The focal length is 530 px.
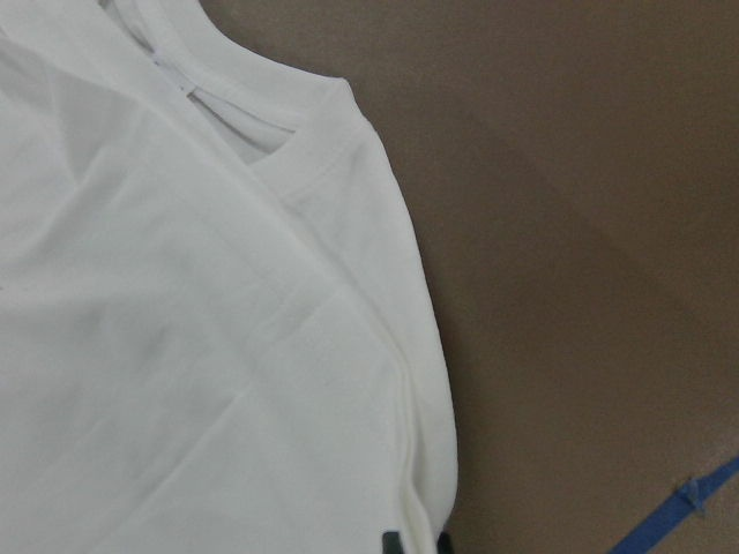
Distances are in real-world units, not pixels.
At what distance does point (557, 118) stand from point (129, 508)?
25.9cm

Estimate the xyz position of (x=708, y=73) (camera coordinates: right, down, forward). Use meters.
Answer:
(0.148, -0.089, 0.233)

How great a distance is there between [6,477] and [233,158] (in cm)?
18.3

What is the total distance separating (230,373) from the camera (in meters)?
0.24

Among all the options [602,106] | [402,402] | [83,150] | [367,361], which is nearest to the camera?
[402,402]

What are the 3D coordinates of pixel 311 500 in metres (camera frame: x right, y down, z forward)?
(-0.024, 0.092, 0.219)

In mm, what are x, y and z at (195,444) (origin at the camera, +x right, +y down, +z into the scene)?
(-78, 76, 239)

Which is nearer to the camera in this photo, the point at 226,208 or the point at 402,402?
the point at 402,402

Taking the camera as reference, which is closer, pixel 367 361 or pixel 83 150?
pixel 367 361

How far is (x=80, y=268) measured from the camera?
0.833 feet

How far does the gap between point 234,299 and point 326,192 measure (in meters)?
0.06

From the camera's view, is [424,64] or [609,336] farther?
[424,64]

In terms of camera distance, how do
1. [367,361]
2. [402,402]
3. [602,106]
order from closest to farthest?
[402,402]
[367,361]
[602,106]

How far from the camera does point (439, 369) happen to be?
19.8 centimetres

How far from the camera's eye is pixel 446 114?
24.4 cm

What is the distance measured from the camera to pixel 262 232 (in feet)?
0.78

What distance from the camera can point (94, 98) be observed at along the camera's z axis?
257 mm

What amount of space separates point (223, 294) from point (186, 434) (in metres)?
0.07

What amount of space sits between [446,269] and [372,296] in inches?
1.40

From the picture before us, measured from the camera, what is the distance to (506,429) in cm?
22.5

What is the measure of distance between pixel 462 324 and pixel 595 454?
0.08 meters

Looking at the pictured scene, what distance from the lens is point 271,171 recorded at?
0.814 ft

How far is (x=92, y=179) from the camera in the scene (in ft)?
0.83
